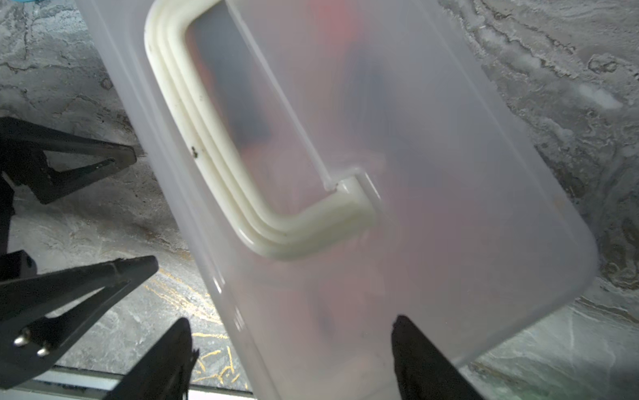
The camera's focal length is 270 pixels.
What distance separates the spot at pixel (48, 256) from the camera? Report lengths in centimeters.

24.1

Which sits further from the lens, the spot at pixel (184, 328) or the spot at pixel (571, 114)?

spot at pixel (571, 114)

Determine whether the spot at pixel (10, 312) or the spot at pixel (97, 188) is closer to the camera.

spot at pixel (10, 312)

